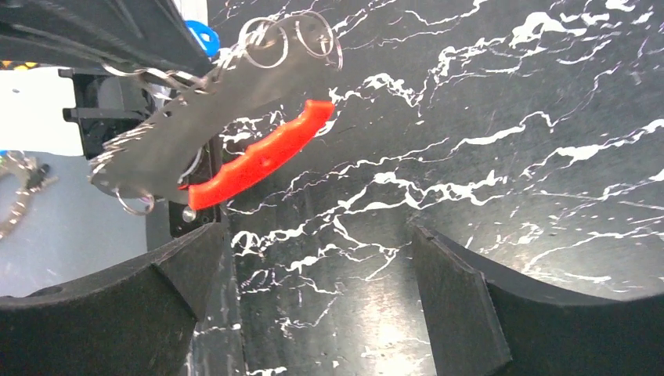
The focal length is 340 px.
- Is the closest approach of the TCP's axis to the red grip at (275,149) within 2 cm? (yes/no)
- No.
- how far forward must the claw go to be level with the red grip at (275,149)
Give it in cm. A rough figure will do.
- 9 cm.
